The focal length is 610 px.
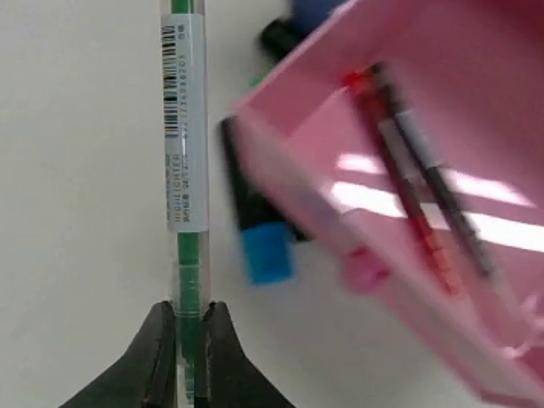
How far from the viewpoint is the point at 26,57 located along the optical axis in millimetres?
398

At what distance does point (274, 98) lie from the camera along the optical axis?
240 millimetres

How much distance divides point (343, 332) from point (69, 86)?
0.235 meters

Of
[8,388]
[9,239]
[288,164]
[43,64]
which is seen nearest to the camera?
[288,164]

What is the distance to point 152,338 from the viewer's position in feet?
0.371

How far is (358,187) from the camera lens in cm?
28.4

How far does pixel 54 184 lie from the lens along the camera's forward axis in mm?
373

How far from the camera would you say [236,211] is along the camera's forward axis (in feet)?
1.196

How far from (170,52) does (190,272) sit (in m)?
0.048

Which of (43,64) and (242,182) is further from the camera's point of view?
(43,64)

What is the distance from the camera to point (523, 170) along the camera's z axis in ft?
0.932

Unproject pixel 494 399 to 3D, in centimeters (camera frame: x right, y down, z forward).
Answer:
(8.9, 7.9, 24.5)

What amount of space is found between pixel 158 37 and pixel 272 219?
0.151 meters

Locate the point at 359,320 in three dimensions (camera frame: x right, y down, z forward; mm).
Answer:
(50, 67, 351)

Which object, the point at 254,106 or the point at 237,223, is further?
the point at 237,223

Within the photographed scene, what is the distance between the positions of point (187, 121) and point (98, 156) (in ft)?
0.867

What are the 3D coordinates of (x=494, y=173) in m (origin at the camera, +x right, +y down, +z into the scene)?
(0.100, -0.013, 0.284)

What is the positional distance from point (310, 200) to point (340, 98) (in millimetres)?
78

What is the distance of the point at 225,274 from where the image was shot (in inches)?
14.08

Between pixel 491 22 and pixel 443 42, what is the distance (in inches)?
0.94

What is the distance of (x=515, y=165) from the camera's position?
0.285 m

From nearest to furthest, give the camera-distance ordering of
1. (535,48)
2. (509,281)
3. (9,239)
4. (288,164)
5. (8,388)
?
(288,164), (509,281), (535,48), (8,388), (9,239)

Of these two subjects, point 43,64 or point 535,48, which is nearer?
point 535,48
